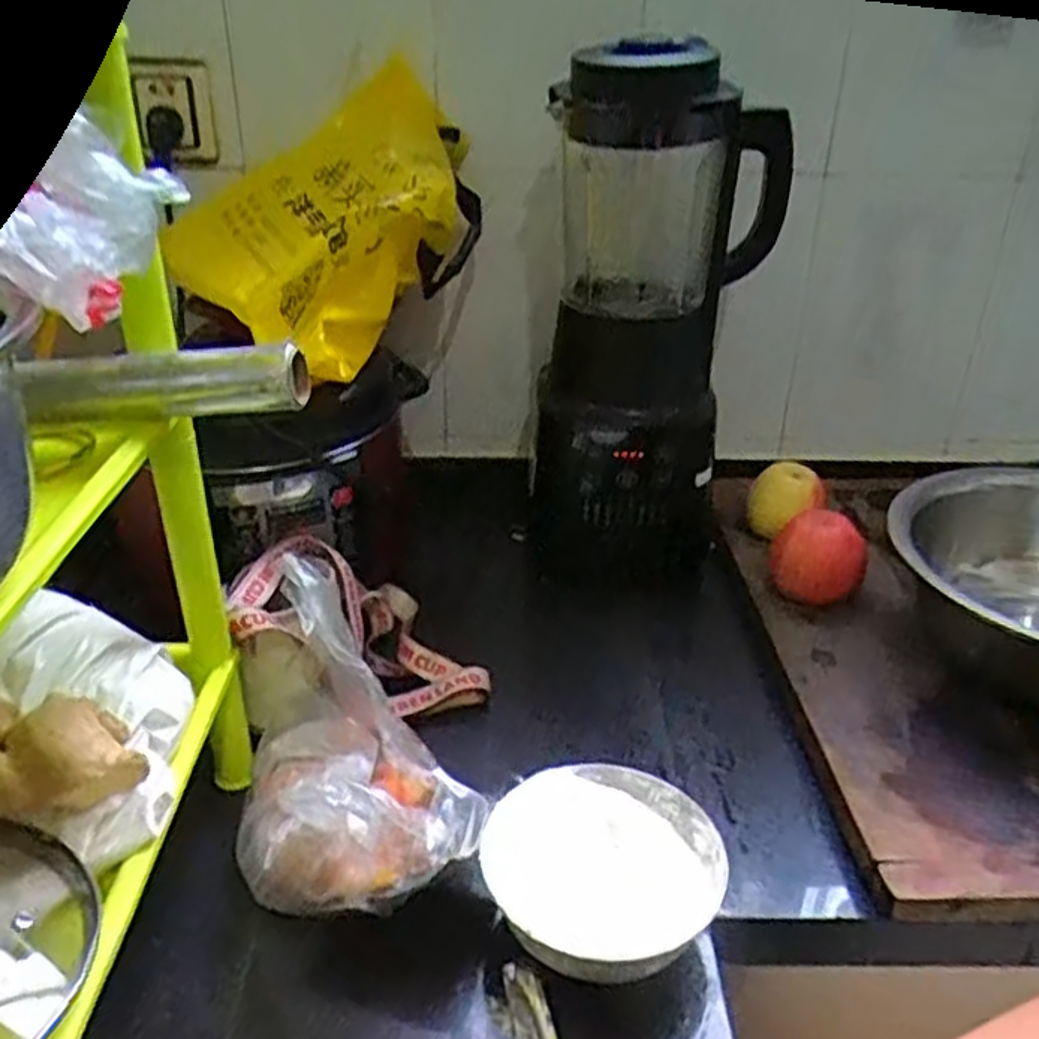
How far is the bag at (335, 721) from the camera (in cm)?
59.8
